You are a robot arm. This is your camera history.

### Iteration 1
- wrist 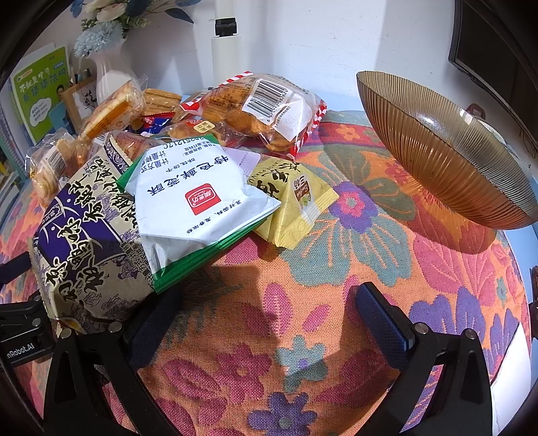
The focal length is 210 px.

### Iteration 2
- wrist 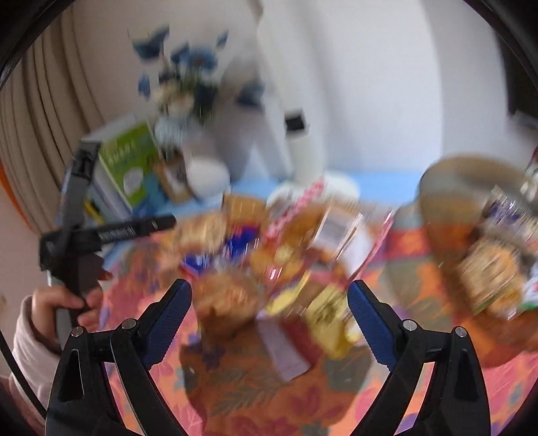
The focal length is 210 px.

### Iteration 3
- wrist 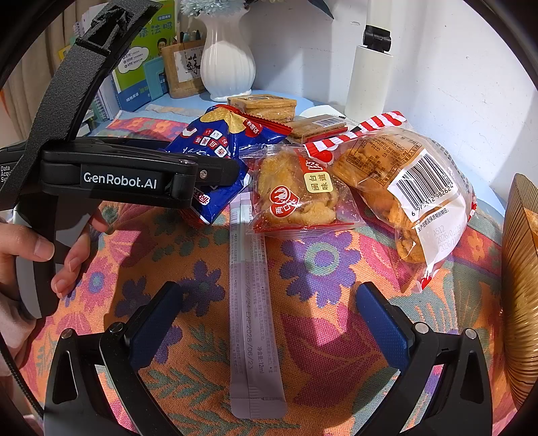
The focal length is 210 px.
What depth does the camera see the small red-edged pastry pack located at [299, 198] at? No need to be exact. Approximately 0.11 m
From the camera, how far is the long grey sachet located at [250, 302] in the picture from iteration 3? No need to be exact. Approximately 0.10 m
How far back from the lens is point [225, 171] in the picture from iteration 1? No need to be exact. Approximately 0.10 m
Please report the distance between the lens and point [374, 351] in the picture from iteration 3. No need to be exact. Approximately 0.08 m
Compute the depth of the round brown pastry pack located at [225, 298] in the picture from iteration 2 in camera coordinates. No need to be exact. Approximately 0.18 m
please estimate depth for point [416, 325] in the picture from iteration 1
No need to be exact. Approximately 0.06 m
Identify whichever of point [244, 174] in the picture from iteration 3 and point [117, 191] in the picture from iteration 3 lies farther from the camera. Point [244, 174] in the picture from iteration 3
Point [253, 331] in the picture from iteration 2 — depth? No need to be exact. Approximately 0.20 m
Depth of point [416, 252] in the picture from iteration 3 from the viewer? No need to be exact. Approximately 0.10 m
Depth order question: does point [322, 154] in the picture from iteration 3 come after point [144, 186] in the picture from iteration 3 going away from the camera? Yes
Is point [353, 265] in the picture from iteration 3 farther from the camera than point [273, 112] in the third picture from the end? No
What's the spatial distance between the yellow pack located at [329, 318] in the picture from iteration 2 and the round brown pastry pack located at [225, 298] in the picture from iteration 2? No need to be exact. Approximately 0.10 m
